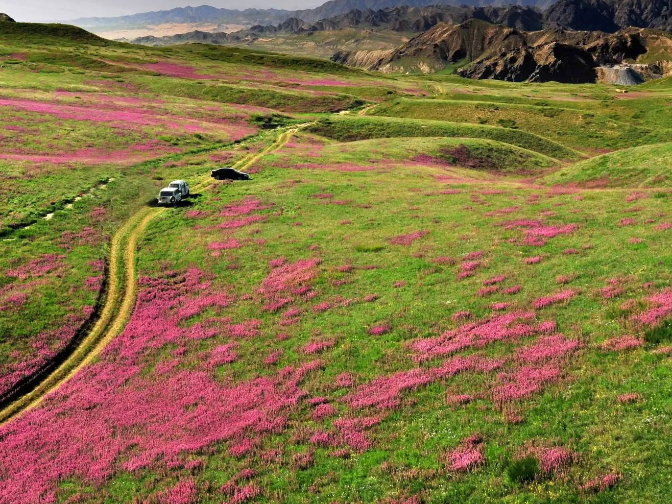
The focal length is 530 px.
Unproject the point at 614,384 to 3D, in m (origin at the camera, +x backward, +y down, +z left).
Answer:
(-20.81, 5.25, -11.16)

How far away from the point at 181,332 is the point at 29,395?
8.15 meters

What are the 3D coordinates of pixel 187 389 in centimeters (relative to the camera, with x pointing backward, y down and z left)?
(-2864, 680, 735)

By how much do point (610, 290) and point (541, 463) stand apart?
14.3 m

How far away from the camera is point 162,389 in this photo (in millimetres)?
29095

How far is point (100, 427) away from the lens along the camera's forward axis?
2669 centimetres

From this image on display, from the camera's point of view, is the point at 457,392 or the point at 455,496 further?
the point at 457,392

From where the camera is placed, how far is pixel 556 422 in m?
19.8

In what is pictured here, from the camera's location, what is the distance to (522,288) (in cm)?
3160

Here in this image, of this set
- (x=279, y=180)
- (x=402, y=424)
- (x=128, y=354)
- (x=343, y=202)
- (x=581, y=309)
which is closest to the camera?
(x=402, y=424)

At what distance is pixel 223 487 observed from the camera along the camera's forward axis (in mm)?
20828

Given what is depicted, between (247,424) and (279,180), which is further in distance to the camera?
(279,180)

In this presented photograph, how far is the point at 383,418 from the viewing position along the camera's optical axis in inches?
908

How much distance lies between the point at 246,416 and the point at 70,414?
30.8 ft

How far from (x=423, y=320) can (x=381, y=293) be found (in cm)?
531

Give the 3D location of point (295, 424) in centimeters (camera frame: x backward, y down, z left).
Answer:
(-2400, 730, 162)

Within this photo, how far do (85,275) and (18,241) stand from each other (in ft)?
30.6

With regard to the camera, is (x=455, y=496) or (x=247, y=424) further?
(x=247, y=424)

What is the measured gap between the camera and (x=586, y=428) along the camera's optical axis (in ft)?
62.5

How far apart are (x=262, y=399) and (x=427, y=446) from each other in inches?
360

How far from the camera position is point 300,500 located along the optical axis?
1944cm

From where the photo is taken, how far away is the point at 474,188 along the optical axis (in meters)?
60.1

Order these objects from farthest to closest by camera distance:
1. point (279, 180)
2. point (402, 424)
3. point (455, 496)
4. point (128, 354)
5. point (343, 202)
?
1. point (279, 180)
2. point (343, 202)
3. point (128, 354)
4. point (402, 424)
5. point (455, 496)
